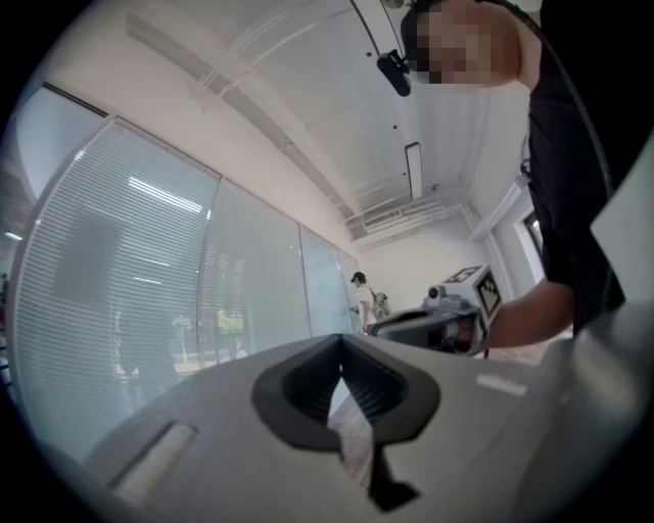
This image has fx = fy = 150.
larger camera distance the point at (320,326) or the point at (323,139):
The point at (323,139).
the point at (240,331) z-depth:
89 cm.
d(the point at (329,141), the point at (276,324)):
250 cm.
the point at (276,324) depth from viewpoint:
116 cm.
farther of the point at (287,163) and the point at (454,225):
The point at (454,225).
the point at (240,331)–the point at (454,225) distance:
418 cm.
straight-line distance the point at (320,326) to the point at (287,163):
234 cm.
